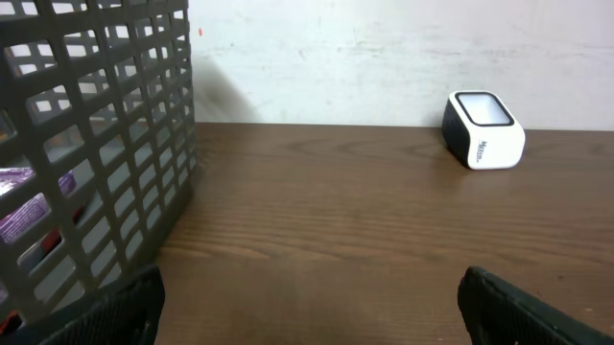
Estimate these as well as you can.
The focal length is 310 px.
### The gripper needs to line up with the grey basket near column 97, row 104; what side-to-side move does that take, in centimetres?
Should be 14.6 centimetres left.

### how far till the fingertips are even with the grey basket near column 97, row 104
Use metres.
About 0.141 metres along the axis.

